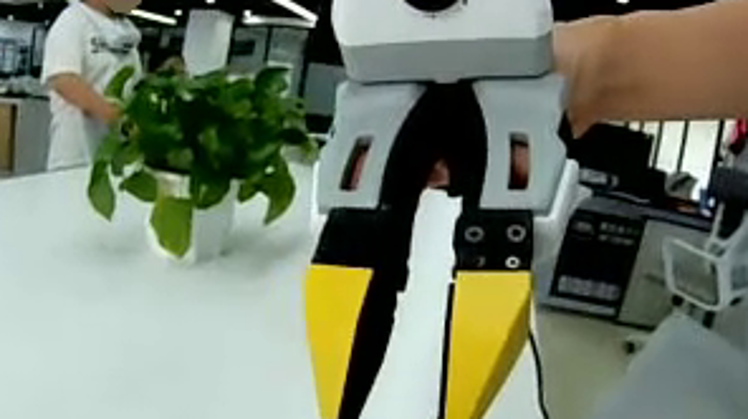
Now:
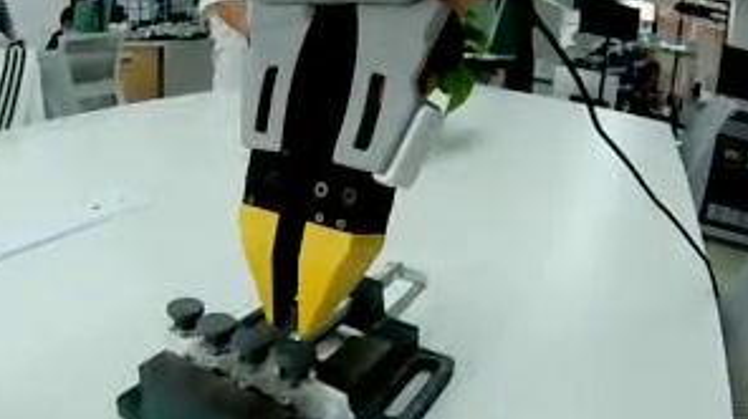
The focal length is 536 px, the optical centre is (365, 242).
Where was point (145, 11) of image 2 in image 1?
[7, 61]
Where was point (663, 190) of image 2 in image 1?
hidden
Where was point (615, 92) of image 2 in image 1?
hidden
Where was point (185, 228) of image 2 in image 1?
out of view
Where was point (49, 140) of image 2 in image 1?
out of view
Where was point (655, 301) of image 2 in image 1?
out of view
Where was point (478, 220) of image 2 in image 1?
[283, 367]
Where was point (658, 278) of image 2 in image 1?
out of view
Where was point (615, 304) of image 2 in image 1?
out of view
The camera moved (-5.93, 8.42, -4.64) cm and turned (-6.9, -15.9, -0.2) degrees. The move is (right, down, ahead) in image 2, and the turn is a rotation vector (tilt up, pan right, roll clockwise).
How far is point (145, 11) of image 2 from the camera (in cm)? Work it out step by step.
Match in image 1: (7, 61)
Lens distortion: too large to triangulate
Estimated depth ≈ 566.8 cm
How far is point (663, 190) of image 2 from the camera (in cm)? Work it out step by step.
Match in image 1: hidden, so can't triangulate
Estimated depth ≈ 75.9 cm
